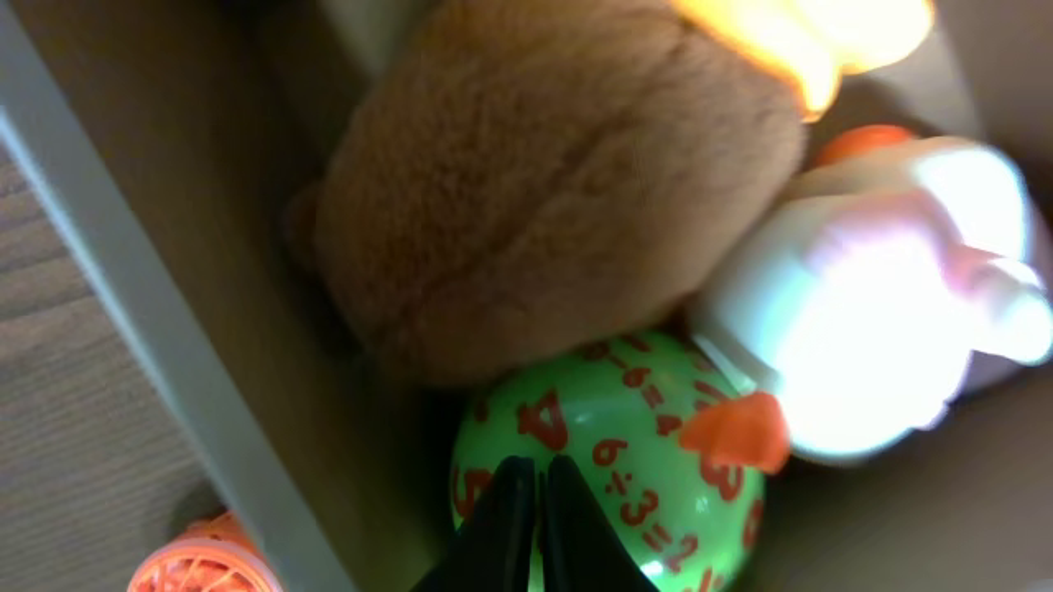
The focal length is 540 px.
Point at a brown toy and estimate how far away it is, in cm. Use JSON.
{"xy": [568, 155], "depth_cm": 9.1}
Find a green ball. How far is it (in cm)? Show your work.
Position in the image: (598, 408)
Endpoints: (474, 402), (763, 494)
Size in the image = √((763 − 474)² + (494 − 402)²) = 303 px
Physical size ≈ 5.6 cm
Depth = focal length × physical size ÷ size in the image = 540 × 5.6 ÷ 303 = 10.0 cm
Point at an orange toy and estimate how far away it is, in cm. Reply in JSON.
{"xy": [209, 561], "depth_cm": 16.3}
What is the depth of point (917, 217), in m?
0.09
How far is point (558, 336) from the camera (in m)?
0.10
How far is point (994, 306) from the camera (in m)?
0.09
